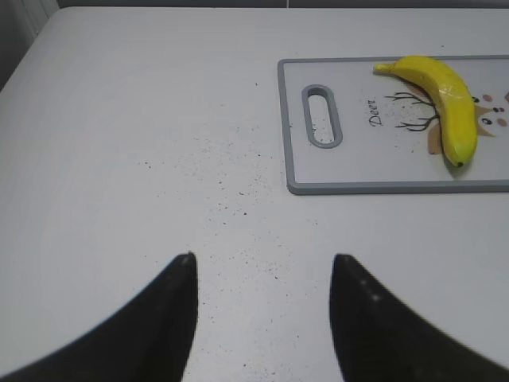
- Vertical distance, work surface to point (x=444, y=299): 0.00 m
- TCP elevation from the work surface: 0.22 m
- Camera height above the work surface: 0.33 m
